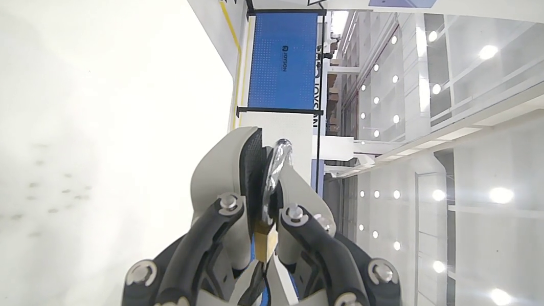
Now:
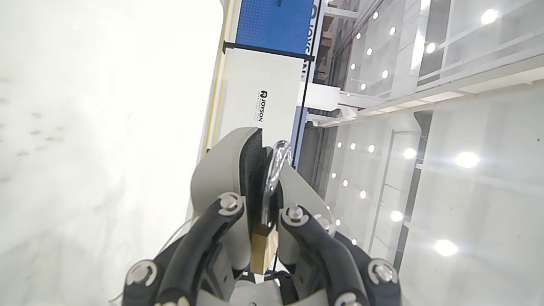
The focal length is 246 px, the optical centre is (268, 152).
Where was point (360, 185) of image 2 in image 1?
[392, 235]
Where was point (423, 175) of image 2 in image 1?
[458, 217]
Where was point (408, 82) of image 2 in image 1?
[421, 124]
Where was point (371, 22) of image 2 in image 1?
[374, 74]
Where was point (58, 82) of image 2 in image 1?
[89, 146]
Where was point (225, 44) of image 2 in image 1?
[238, 109]
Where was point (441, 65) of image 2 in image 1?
[451, 103]
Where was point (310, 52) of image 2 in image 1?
[318, 107]
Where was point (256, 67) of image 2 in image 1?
[269, 126]
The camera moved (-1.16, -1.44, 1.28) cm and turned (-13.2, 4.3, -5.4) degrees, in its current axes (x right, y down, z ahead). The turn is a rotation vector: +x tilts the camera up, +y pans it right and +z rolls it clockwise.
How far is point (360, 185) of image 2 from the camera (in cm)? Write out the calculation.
In image 1: (392, 235)
Lens distortion: small
With the camera's turn undone = (392, 235) rotated by (13.2, -4.3, 5.4) degrees = (359, 183)
Disparity in y = 183 - 185 = -2 px, too small to triangulate
Depth ≈ 774.0 cm
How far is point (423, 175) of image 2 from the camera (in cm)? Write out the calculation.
In image 1: (458, 217)
Lens distortion: too large to triangulate
Depth ≈ 572.1 cm
